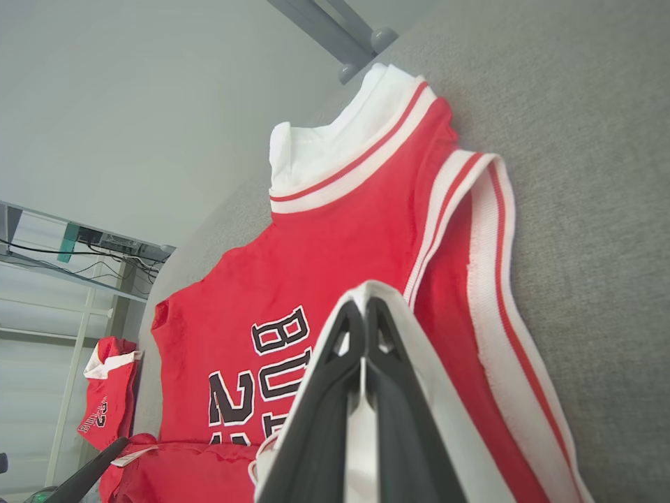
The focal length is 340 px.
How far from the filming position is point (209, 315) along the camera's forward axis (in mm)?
317

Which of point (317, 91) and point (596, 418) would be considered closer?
point (596, 418)

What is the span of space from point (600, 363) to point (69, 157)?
97.9 cm

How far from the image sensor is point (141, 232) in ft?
3.533

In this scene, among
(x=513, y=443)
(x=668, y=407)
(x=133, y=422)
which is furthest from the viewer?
(x=133, y=422)

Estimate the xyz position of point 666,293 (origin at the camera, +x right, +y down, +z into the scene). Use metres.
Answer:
(0.099, 0.012, 0.092)

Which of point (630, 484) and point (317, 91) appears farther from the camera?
point (317, 91)

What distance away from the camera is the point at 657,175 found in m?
0.104

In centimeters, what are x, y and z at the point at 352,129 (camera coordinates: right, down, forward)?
(1.1, -7.1, 20.5)

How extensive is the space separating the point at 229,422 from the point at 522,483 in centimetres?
20.6

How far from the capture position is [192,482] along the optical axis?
25.2 cm

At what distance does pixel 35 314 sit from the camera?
2033mm

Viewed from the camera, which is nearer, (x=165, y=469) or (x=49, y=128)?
(x=165, y=469)

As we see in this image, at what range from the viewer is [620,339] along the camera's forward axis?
96 mm

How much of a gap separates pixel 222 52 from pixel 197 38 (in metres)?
0.038

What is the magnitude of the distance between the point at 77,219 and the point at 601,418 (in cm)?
122.8

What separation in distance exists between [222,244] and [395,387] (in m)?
0.363

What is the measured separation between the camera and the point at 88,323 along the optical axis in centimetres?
218.2

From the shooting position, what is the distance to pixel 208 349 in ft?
0.993

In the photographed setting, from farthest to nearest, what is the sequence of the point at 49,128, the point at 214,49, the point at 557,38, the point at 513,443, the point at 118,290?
the point at 118,290 > the point at 49,128 > the point at 214,49 > the point at 557,38 > the point at 513,443

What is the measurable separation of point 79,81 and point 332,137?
2.026ft

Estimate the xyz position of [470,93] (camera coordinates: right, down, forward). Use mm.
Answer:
(73, -85, 184)

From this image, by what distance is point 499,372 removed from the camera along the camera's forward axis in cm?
11.8
